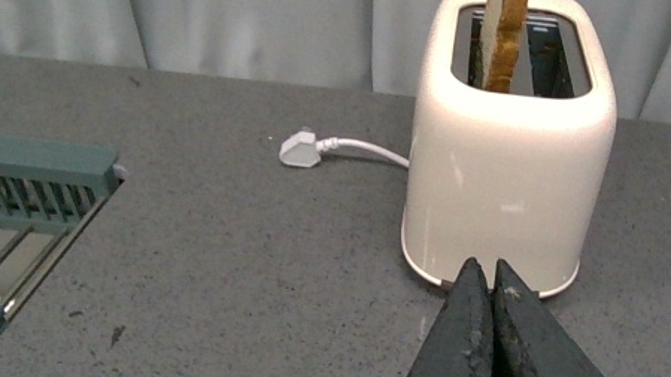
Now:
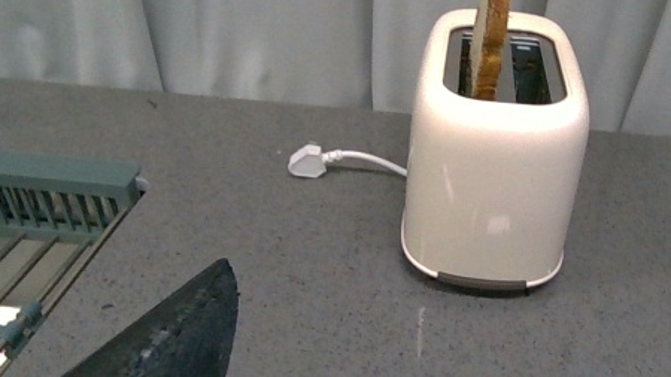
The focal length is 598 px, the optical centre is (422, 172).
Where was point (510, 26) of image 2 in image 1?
[529, 5]
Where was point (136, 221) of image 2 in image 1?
[111, 215]
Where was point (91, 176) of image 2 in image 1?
[65, 163]
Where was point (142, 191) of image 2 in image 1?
[121, 180]
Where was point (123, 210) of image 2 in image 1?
[99, 201]
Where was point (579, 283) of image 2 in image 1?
[596, 292]
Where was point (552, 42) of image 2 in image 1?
[573, 24]
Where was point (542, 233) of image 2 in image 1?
[558, 240]
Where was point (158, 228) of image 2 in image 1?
[136, 223]
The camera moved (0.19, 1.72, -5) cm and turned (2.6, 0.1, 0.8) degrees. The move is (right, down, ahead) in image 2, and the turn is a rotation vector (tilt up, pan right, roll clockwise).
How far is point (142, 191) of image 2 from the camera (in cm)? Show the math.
Match in image 1: (121, 180)
Lens distortion: small
Without the rotation = (121, 180) rotated by (-2.6, -0.1, -0.8) degrees = (119, 211)
Parallax in x = 119 - 142 = -23 px
Pixels from centre = 119 - 422 = -303 px
Depth = (focal length × move right - pixels from centre × move ahead) / parallax = (598 × 0.19 - (-303) × (-5)) / (-23) = (113.62 - 1515) / (-23) = -1401.38 / (-23) = 60.9 cm
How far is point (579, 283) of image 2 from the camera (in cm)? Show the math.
Match in image 1: (596, 292)
Lens distortion: small
Without the rotation = (596, 292) rotated by (-2.6, -0.1, -0.8) degrees = (598, 318)
Parallax in y = 318 - 283 = 35 px
Pixels from centre = 318 - 172 = 146 px
Depth = (focal length × move down - pixels from centre × move ahead) / parallax = (598 × 1.72 - 146 × (-5)) / 35 = (1028.56 - (-730)) / 35 = 1758.56 / 35 = 50.2 cm
